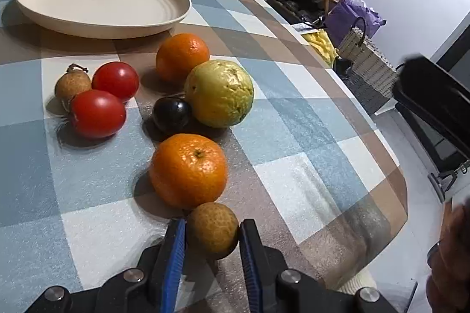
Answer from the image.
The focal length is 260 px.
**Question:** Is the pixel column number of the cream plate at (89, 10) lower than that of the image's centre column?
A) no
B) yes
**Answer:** B

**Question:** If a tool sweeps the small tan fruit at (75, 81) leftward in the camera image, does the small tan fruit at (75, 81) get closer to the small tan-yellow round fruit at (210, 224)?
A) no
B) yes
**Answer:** A

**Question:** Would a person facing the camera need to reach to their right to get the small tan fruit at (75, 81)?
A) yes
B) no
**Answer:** A

